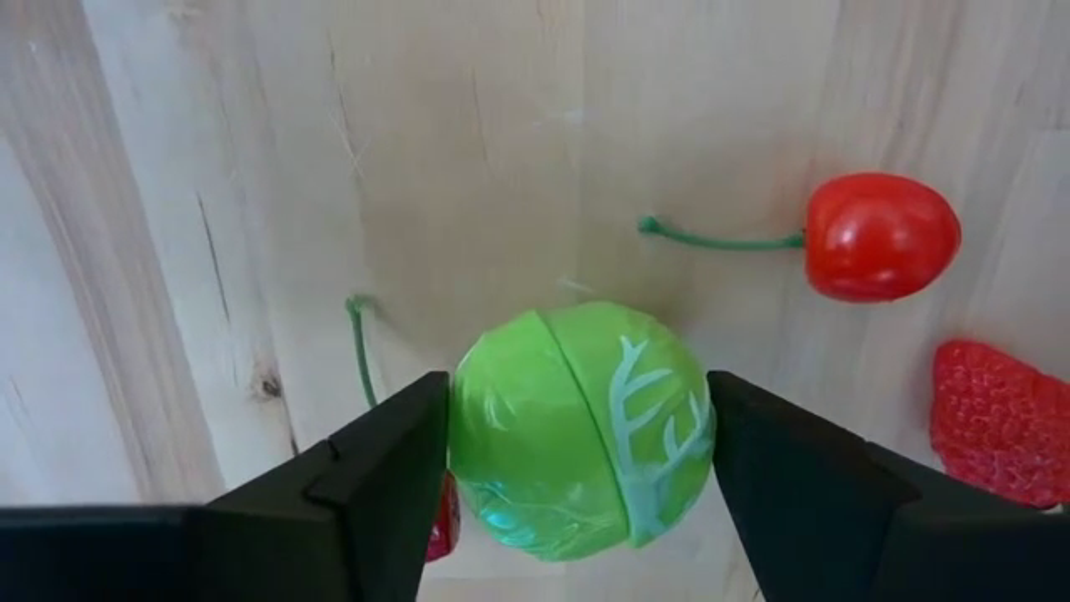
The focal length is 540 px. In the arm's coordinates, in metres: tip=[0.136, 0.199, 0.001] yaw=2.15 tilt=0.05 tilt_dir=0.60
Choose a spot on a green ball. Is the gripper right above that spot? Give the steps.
Green ball: at (582, 425)
Spot straight below the gripper: (589, 400)
Error right in the image ~ -0.003 m
Error up in the image ~ 0.008 m (measured in the arm's xy plane; from this camera angle, the point appears below the landing spot)
Image right, in the arm's axes = (cos(yaw), sin(yaw)) = (cos(2.15), sin(2.15)) = (-0.547, 0.837)
Image up, in the arm's axes = (-sin(yaw), cos(yaw)) = (-0.837, -0.547)
Move = error right * image right + error up * image up = -0.003 * (-0.547, 0.837) + 0.008 * (-0.837, -0.547) = (-0.005, -0.007) m
Goal = tip + move = (0.136, 0.199) + (-0.005, -0.007) = (0.131, 0.192) m
Distance to move = sqrt((-0.005)**2 + (-0.007)**2) = 0.009 m
Lined up (within 0.02 m)? 0.009 < 0.02, so yes
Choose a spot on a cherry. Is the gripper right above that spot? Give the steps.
Cherry: at (883, 234)
Spot straight below the gripper: (589, 400)
Error right in the image ~ 0.049 m
Error up in the image ~ 0.036 m
Image right, in the arm's axes = (cos(yaw), sin(yaw)) = (cos(2.15), sin(2.15)) = (-0.547, 0.837)
Image up, in the arm's axes = (-sin(yaw), cos(yaw)) = (-0.837, -0.547)
Move = error right * image right + error up * image up = 0.049 * (-0.547, 0.837) + 0.036 * (-0.837, -0.547) = (-0.057, 0.021) m
Goal = tip + move = (0.136, 0.199) + (-0.057, 0.021) = (0.079, 0.220) m
Distance to move = sqrt((-0.057)**2 + 0.021**2) = 0.061 m
Lined up (within 0.02 m)? 0.061 >= 0.02, so no
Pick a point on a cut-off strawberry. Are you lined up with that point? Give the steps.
Cut-off strawberry: at (1003, 417)
Spot straight below the gripper: (589, 400)
Error right in the image ~ 0.084 m
Error up in the image ~ -0.003 m
Image right, in the arm's axes = (cos(yaw), sin(yaw)) = (cos(2.15), sin(2.15)) = (-0.547, 0.837)
Image up, in the arm's axes = (-sin(yaw), cos(yaw)) = (-0.837, -0.547)
Move = error right * image right + error up * image up = 0.084 * (-0.547, 0.837) + (-0.003) * (-0.837, -0.547) = (-0.043, 0.072) m
Goal = tip + move = (0.136, 0.199) + (-0.043, 0.072) = (0.093, 0.271) m
Distance to move = sqrt((-0.043)**2 + 0.072**2) = 0.084 m
Lined up (within 0.02 m)? 0.084 >= 0.02, so no
